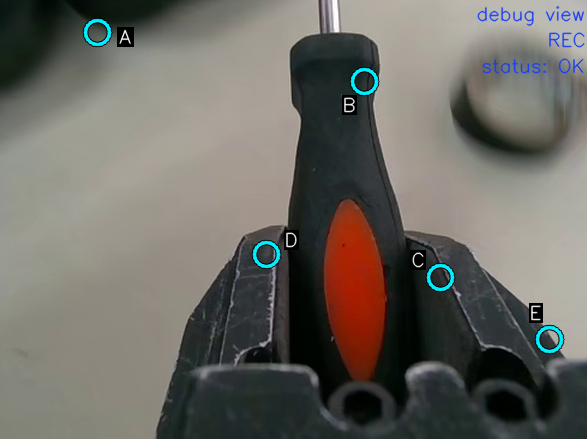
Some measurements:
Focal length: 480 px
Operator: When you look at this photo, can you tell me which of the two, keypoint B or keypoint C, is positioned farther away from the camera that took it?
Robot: Keypoint B
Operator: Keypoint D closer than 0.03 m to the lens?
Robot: No
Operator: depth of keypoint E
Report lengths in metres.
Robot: 0.063 m
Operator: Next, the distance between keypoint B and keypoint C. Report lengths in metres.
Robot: 0.046 m
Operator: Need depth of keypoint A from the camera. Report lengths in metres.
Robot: 0.193 m
